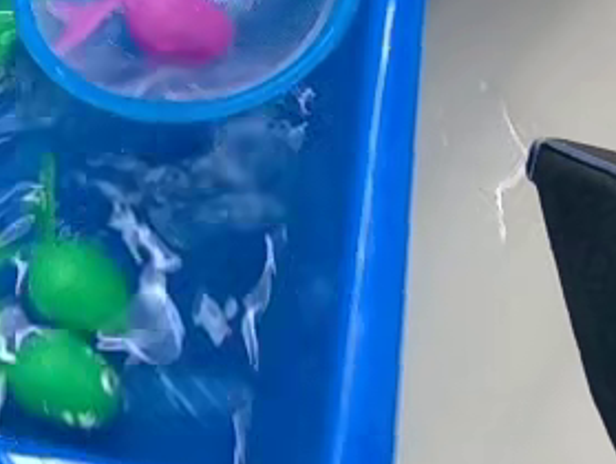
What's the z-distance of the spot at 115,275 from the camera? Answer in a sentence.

From where the picture was taken, the spot at 115,275 is about 17.4 centimetres away.

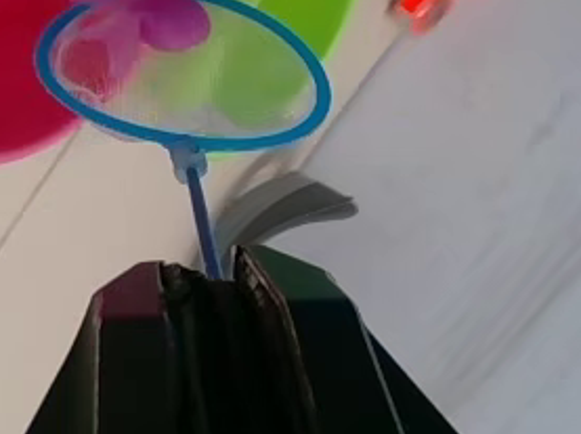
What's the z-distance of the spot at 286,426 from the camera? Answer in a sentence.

From where the picture was taken, the spot at 286,426 is about 6.9 centimetres away.

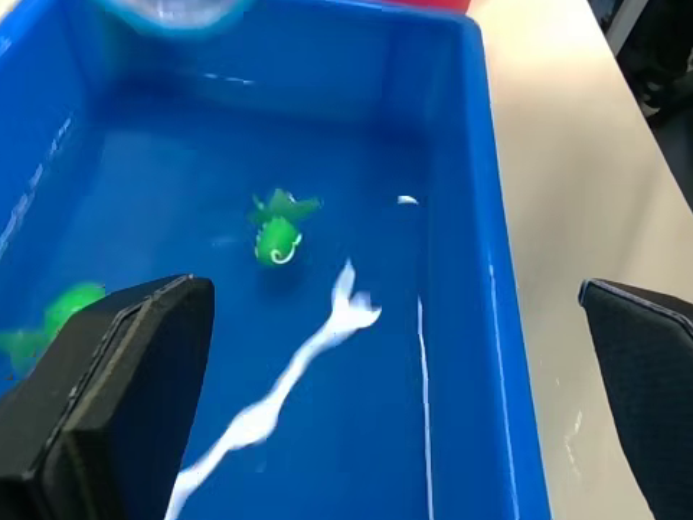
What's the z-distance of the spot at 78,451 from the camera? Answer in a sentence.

From where the picture was taken, the spot at 78,451 is about 5.7 centimetres away.

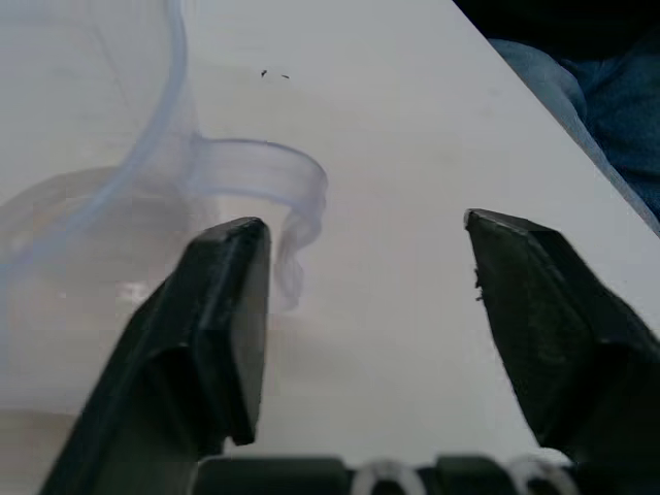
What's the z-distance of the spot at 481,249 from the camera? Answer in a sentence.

From where the picture was taken, the spot at 481,249 is about 9.2 centimetres away.

